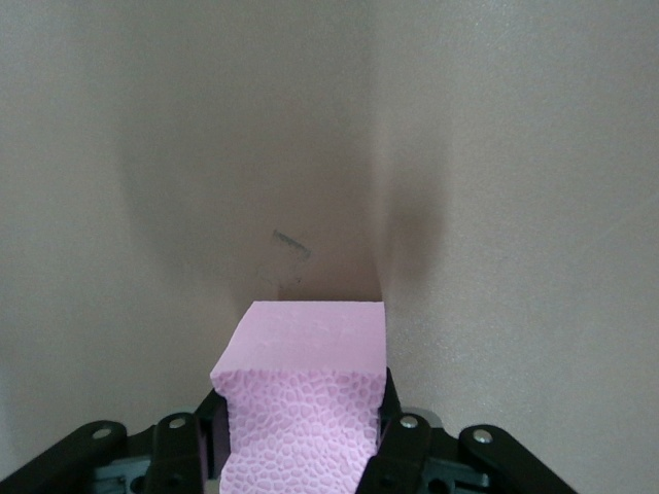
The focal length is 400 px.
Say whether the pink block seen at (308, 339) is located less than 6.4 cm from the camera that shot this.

Nope.

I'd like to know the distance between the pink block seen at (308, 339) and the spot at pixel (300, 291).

4.8 cm.

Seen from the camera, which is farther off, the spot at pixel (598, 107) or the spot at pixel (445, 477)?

The spot at pixel (598, 107).

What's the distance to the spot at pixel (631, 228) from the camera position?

16.2 cm.

